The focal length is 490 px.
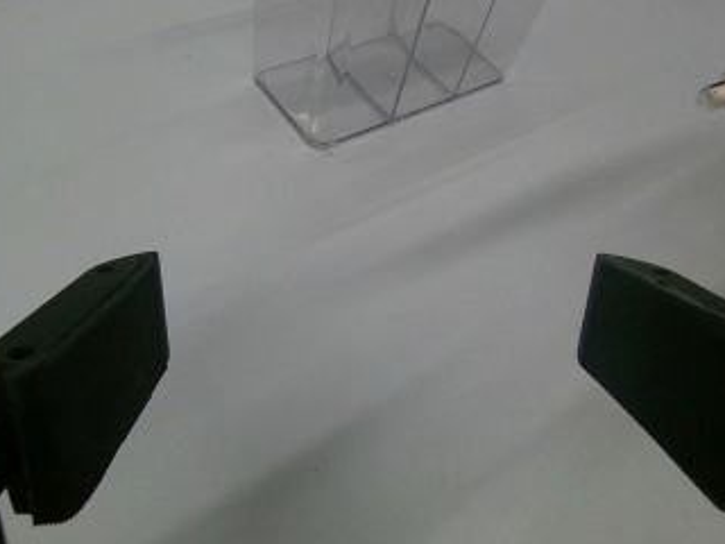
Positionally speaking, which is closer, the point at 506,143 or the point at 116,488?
the point at 116,488

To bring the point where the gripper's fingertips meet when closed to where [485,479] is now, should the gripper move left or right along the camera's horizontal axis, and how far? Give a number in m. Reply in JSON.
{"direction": "right", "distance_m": 0.033}

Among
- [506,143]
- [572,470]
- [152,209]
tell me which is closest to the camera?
[572,470]

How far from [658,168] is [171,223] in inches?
9.24

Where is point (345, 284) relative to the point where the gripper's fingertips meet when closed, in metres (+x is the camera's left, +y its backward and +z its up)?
(0.012, -0.071, -0.003)

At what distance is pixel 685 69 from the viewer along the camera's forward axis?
0.312 metres

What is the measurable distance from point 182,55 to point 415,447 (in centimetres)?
20.9

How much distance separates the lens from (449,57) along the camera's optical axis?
8.81 inches

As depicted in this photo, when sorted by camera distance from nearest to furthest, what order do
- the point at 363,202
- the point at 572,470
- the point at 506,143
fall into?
1. the point at 572,470
2. the point at 363,202
3. the point at 506,143

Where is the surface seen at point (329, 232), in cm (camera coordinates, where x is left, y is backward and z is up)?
(1.3, -19.4, 1.6)

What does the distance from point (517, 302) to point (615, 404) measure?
0.048 metres

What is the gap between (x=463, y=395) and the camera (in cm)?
16.8

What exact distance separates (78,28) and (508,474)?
27.2cm

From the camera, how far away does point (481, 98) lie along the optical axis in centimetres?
25.9

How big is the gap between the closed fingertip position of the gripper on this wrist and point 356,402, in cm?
6.3

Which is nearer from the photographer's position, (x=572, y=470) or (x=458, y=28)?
(x=572, y=470)

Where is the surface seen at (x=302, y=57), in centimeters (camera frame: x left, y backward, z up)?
(2.4, -19.3, 8.5)

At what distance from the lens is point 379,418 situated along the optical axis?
158 mm

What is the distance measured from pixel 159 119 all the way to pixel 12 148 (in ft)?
0.190

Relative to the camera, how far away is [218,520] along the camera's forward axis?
134 millimetres

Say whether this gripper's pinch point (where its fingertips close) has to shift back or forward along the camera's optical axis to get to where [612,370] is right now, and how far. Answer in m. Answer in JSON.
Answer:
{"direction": "back", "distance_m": 0.019}

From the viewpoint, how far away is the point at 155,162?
0.198 m

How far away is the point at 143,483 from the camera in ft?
0.442

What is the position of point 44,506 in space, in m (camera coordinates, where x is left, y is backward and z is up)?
(0.043, -0.064, -0.032)

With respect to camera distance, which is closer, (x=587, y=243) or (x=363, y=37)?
(x=363, y=37)

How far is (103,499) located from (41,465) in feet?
0.272

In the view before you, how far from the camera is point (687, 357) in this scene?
3.10 inches
